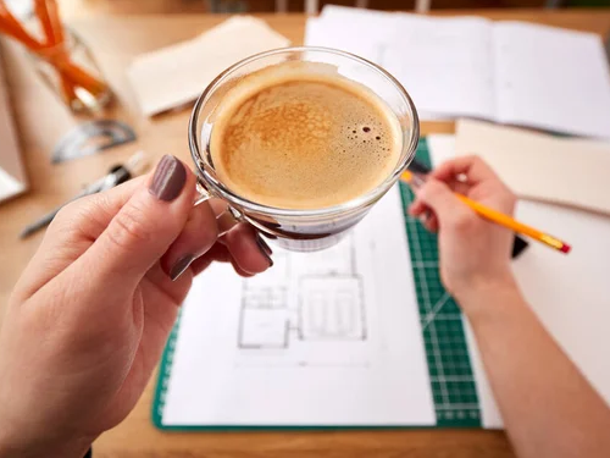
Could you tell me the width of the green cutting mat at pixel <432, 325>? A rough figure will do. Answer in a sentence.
I'd put it at 261 millimetres.
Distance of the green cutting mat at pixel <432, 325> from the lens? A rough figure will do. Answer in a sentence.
The green cutting mat at pixel <432, 325> sits about 445 millimetres away.
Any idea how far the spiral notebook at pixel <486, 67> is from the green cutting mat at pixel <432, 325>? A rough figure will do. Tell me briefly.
343 millimetres
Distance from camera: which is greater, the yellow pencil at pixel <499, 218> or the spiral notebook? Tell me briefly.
The spiral notebook, I'd say.
